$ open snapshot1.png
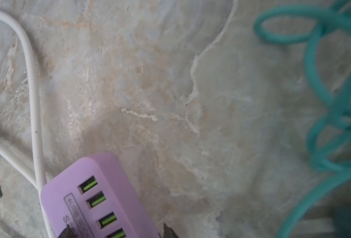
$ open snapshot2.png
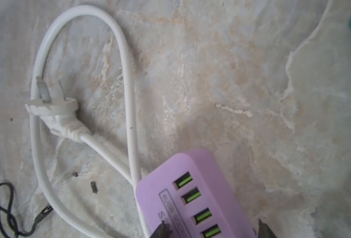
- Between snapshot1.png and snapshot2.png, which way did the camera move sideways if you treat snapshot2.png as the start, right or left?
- right
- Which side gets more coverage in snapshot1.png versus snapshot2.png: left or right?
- right
